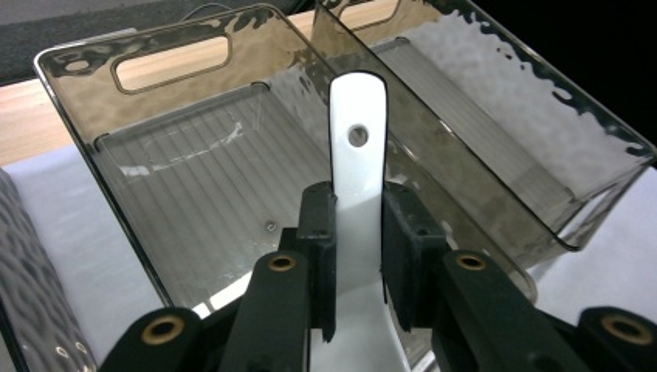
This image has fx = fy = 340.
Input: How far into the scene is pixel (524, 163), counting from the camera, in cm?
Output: 33.1 cm
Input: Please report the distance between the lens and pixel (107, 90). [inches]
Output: 8.8 in
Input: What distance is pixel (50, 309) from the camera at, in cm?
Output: 16.2 cm
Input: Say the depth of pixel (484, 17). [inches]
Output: 12.5 in
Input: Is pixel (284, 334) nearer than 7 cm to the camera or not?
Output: yes
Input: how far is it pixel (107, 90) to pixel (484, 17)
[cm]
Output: 32.6 cm
